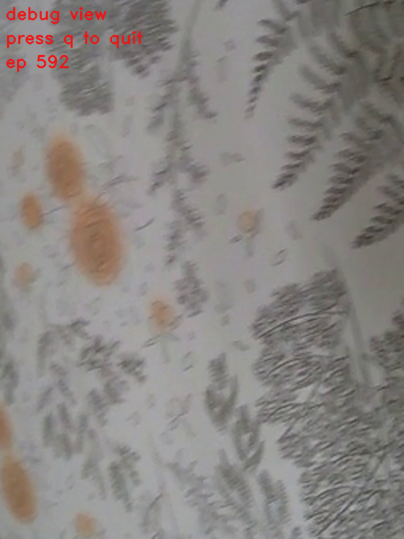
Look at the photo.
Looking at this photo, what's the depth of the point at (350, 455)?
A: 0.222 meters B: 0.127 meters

A: 0.222 meters

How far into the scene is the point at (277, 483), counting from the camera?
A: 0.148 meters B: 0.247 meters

B: 0.247 meters

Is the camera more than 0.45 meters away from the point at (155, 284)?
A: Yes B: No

B: No

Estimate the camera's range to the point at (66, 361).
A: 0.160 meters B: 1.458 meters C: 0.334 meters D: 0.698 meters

C: 0.334 meters

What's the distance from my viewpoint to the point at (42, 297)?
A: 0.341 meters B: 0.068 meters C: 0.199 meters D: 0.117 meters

A: 0.341 meters

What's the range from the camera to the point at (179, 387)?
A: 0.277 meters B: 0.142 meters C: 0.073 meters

A: 0.277 meters

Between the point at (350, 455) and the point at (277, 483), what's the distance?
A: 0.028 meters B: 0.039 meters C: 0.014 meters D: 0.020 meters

B: 0.039 meters

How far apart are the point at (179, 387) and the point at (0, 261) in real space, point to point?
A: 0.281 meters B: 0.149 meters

B: 0.149 meters

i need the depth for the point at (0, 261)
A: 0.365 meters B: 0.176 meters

A: 0.365 meters

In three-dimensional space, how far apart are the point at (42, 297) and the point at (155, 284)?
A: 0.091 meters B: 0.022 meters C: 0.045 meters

A: 0.091 meters

